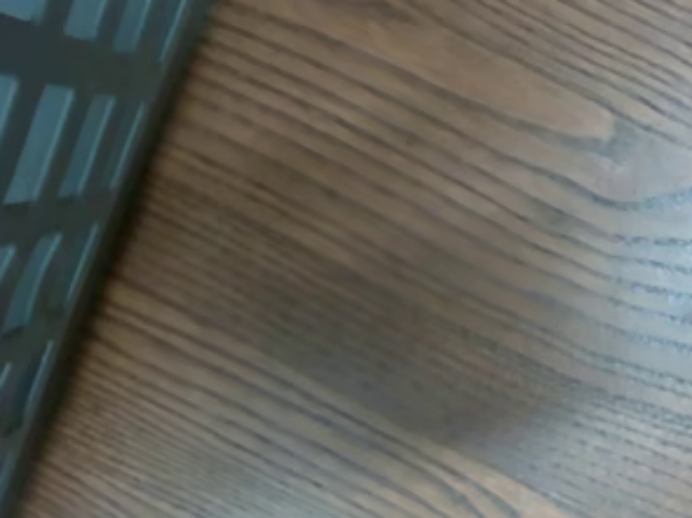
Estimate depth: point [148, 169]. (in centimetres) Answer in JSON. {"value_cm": 26.8}
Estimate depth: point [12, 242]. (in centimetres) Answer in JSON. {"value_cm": 17.9}
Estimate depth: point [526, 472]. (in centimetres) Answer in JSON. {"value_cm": 25.0}
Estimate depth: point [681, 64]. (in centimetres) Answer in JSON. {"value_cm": 23.0}
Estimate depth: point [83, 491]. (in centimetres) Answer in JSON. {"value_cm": 28.3}
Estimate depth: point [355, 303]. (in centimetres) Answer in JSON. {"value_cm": 25.7}
